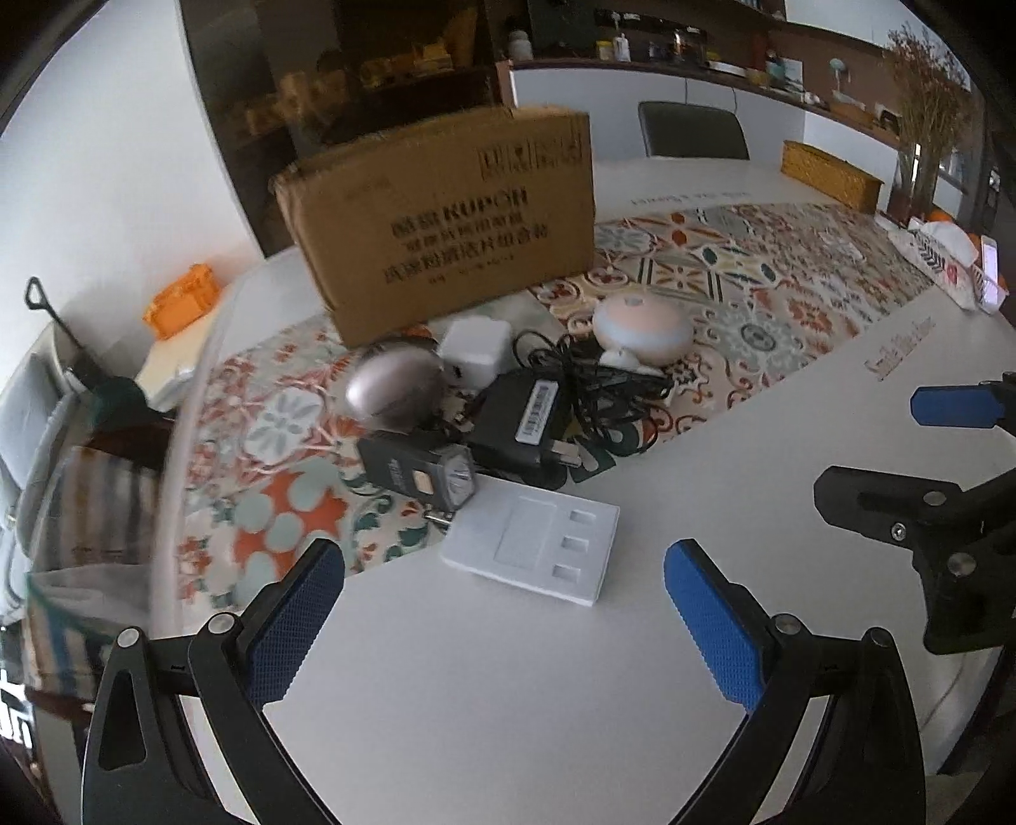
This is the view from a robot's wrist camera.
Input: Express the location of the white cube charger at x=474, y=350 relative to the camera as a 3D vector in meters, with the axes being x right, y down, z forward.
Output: -0.018, -0.049, 0.234
